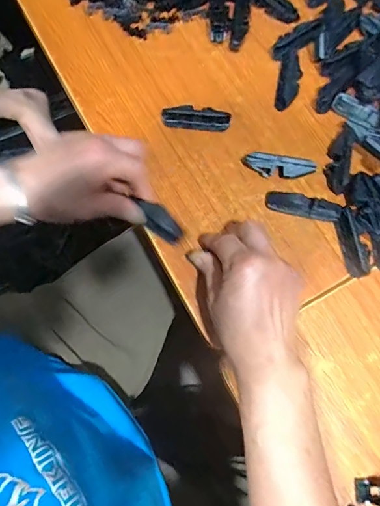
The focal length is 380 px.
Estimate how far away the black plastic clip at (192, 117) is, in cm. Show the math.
Edge pixels: (161, 114), (230, 122)
Physical size ≈ 7.7 cm
Size in pixels = sqrt((230 - 161)^2 + (122 - 114)^2) = 69 px
Distance = focal length * physical size / size in pixels = 380 * 7.7 / 69 = 42.4 cm
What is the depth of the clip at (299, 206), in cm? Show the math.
Edge pixels: (265, 199), (341, 214)
Physical size ≈ 8.0 cm
Size in pixels = sqrt((341 - 265)^2 + (214 - 199)^2) = 77 px
Distance = focal length * physical size / size in pixels = 380 * 8.0 / 77 = 39.5 cm
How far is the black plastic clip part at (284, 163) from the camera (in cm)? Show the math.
Edge pixels: (241, 160), (315, 171)
Physical size ≈ 8.0 cm
Size in pixels = sqrt((315 - 241)^2 + (171 - 160)^2) = 75 px
Distance = focal length * physical size / size in pixels = 380 * 8.0 / 75 = 40.5 cm
